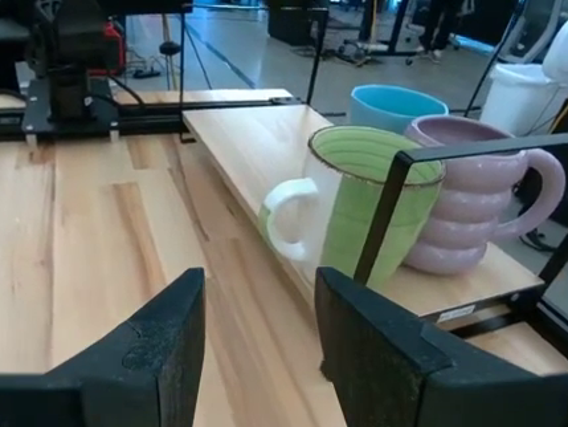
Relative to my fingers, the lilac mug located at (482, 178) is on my right.
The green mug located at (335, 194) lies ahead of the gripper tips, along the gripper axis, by 6 inches.
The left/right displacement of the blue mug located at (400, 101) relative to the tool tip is 6 inches right.
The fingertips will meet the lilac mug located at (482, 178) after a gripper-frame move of 6 inches right, 1 inch down and 7 inches forward.
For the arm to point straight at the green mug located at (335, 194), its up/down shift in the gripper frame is 1 inch down.
